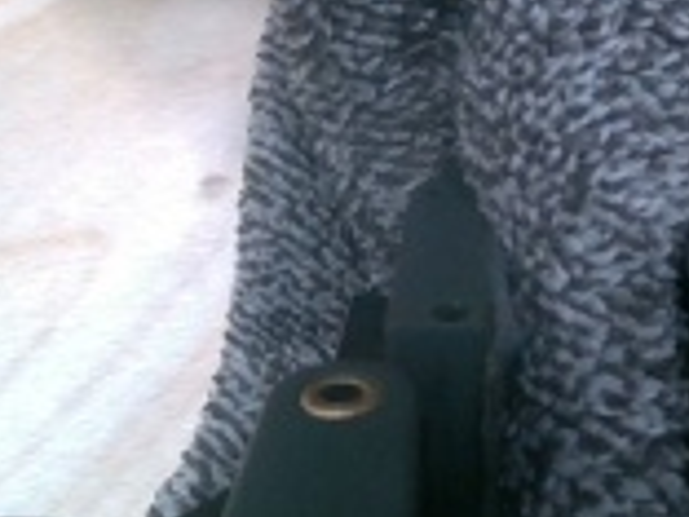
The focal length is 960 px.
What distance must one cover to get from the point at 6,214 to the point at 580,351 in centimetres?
7.5

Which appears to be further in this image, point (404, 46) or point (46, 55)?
point (46, 55)

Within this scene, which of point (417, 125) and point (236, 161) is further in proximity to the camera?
point (236, 161)

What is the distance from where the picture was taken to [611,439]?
2.75 inches

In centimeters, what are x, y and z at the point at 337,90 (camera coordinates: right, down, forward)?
(0.0, -1.5, 8.7)

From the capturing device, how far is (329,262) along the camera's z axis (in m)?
0.093

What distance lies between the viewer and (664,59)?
71mm

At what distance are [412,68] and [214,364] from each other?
44 mm

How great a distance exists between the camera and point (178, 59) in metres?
0.124

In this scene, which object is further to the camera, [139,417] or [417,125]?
[139,417]

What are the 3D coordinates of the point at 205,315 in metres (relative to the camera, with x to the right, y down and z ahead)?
(-0.016, 0.007, 0.117)

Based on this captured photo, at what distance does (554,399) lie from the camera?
7.2cm

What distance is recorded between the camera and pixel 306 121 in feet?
0.297

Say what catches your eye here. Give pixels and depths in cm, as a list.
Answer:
- cloth (647, 55): 7.1 cm

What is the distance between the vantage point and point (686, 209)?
72mm

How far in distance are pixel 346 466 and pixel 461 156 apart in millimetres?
32

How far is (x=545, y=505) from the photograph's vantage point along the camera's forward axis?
72mm

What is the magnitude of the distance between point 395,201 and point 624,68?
0.026 meters
